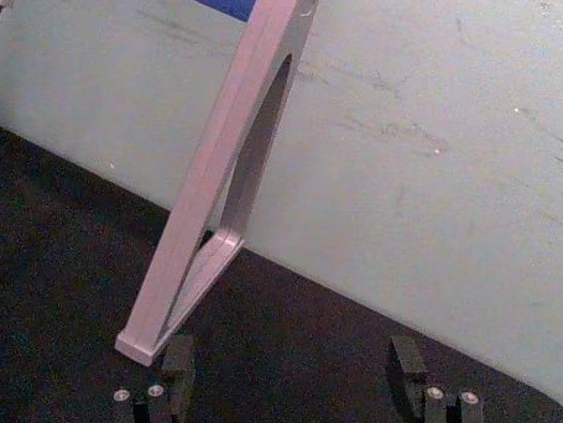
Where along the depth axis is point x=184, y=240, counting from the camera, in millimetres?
277 millimetres
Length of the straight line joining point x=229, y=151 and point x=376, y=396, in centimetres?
20.7 centimetres
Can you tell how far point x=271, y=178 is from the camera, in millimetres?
425 millimetres
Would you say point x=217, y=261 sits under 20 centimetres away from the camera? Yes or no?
No
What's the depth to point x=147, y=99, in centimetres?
42.9 centimetres
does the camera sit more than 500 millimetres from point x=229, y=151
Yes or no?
No
